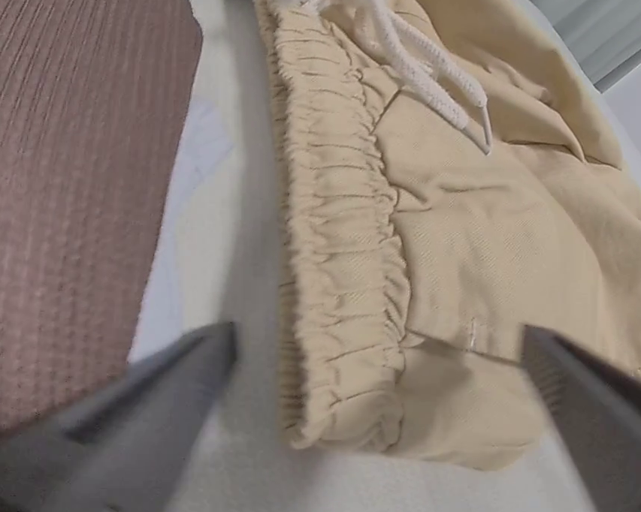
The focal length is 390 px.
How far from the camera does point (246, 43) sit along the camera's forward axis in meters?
0.133

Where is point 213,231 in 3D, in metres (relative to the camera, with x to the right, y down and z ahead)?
(-0.027, -0.006, 0.100)

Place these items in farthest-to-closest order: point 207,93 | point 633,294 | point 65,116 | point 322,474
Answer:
1. point 633,294
2. point 207,93
3. point 322,474
4. point 65,116

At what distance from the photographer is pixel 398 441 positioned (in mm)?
96

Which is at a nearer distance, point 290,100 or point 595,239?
point 290,100

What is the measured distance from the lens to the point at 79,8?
2.45 inches

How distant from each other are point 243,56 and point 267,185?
0.055m

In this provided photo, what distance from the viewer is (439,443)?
0.325ft

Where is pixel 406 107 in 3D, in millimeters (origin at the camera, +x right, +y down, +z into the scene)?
(30, -52, 128)

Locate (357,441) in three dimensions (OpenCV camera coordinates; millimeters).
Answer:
(8, 45, 93)

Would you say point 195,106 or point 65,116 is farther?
point 195,106

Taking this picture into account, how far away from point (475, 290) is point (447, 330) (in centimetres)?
1.6

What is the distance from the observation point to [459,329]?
0.104 m

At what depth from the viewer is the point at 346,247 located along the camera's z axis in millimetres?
97

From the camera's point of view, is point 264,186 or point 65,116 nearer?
point 65,116

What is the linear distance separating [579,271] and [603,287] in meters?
0.054

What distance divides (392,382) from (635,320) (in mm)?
183

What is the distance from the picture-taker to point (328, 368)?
8.7 cm

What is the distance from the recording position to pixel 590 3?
1185mm

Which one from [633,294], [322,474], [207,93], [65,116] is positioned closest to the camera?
[65,116]

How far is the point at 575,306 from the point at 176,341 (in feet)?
0.488

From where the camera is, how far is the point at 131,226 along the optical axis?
0.069 metres

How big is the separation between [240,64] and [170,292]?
8.5 centimetres
